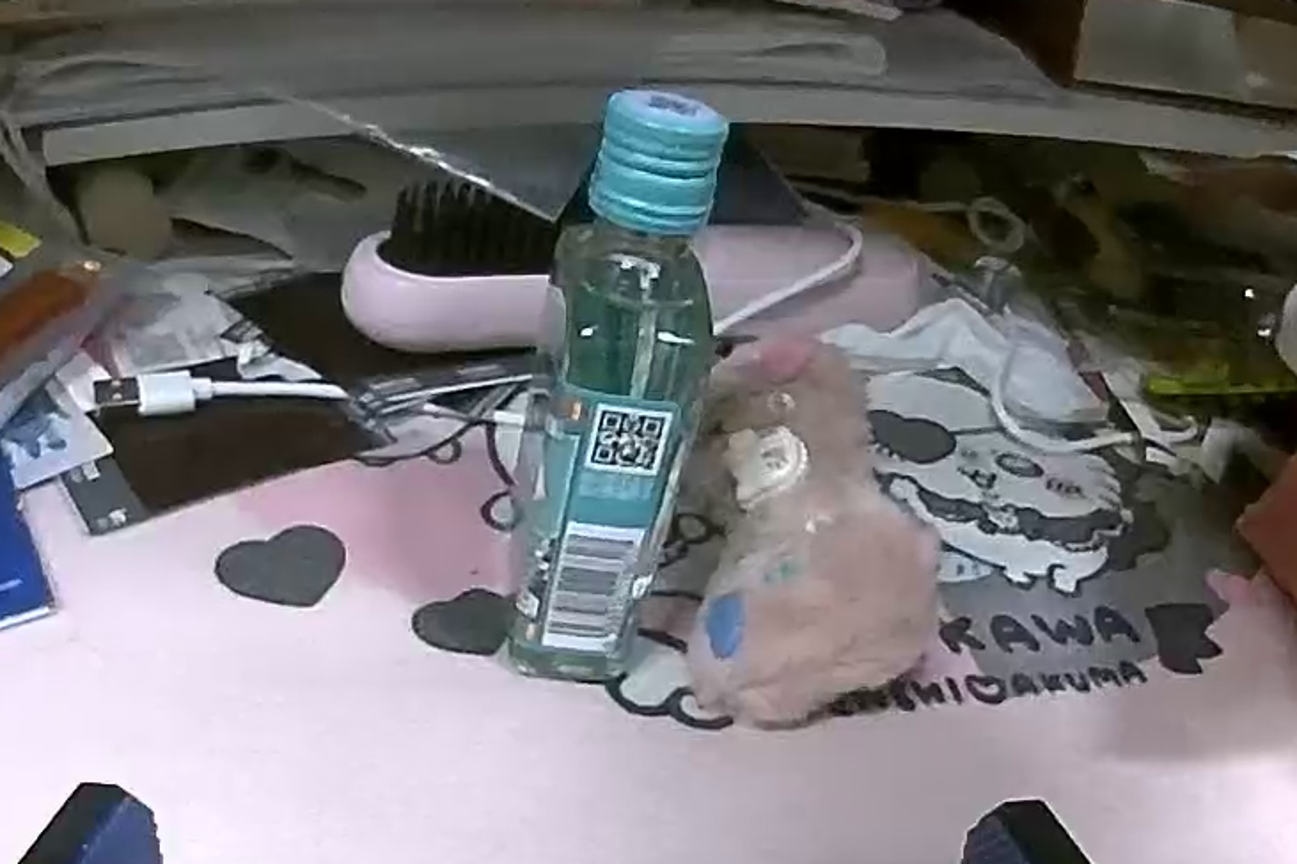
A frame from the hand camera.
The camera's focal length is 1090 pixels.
Query: Of the two objects the ribbed blue cap located at (652, 181) and the fluffy pink plush toy, which is shorter lengthwise in real life?
Result: The ribbed blue cap
Query: Hey, how would you shift the box located at (1164, 22) so it ends up where the fluffy pink plush toy located at (818, 598) is? Use the camera's left/right, up/down and forward/back.
Result: Left 19.3 centimetres / down 21.0 centimetres / back 14.6 centimetres
Query: Taking the ribbed blue cap located at (652, 181) as reference, does the box located at (1164, 22) lie to the right or left of it in the picture?
Result: Right
Query: Is the box located at (1164, 22) farther from the camera or closer to it than the ribbed blue cap located at (652, 181)?
Result: Farther
